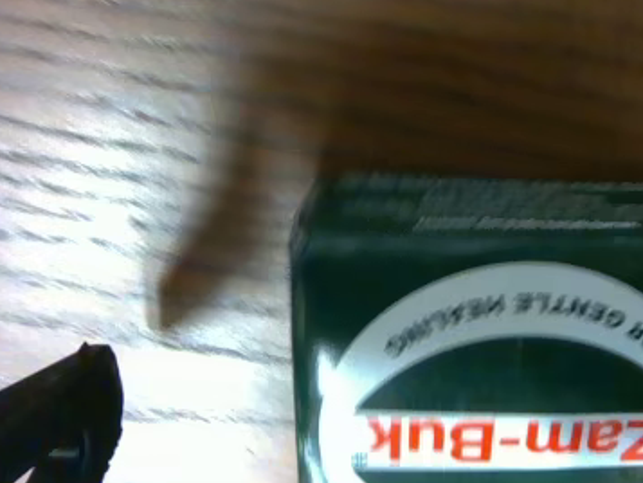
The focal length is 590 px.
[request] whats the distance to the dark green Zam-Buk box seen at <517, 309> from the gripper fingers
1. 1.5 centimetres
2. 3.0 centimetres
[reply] 2
